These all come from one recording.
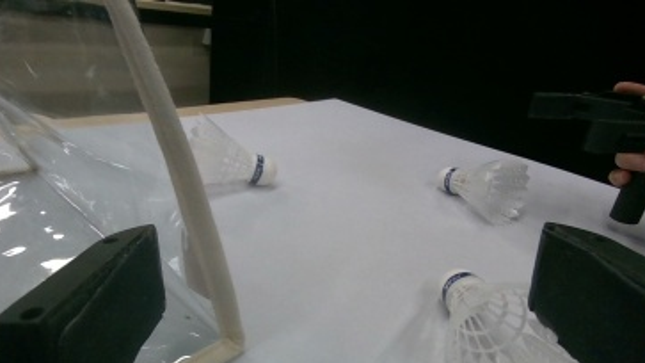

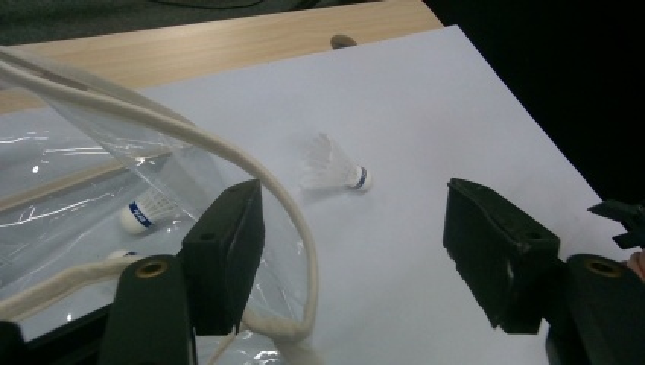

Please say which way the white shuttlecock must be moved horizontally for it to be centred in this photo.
right
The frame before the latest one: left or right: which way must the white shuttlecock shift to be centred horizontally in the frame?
left
